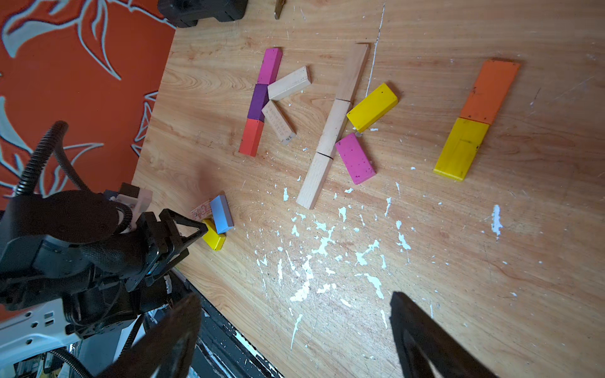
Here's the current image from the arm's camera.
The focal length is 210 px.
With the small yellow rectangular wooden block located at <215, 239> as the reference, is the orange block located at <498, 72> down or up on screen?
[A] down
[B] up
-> B
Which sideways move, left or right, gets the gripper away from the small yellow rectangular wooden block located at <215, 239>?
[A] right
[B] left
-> A
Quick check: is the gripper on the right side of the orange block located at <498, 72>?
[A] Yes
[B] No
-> B
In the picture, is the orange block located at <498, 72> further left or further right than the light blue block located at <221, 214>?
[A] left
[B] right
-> B
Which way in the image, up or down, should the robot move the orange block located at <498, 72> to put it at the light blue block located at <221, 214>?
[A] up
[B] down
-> B
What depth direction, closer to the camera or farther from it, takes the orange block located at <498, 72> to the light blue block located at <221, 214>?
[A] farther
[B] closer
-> A
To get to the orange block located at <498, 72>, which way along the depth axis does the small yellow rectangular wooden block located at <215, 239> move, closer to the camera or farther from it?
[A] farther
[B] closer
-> B
